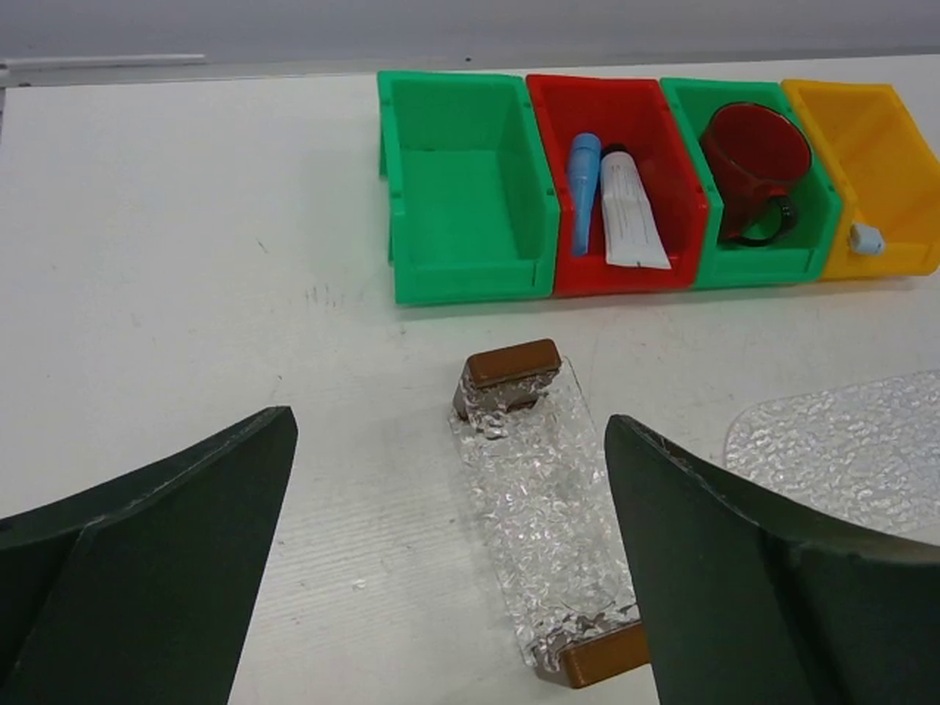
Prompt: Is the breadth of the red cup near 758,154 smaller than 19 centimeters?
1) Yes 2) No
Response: 1

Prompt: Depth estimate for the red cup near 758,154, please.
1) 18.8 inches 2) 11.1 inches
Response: 1

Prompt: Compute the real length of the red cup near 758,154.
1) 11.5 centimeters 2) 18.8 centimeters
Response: 1

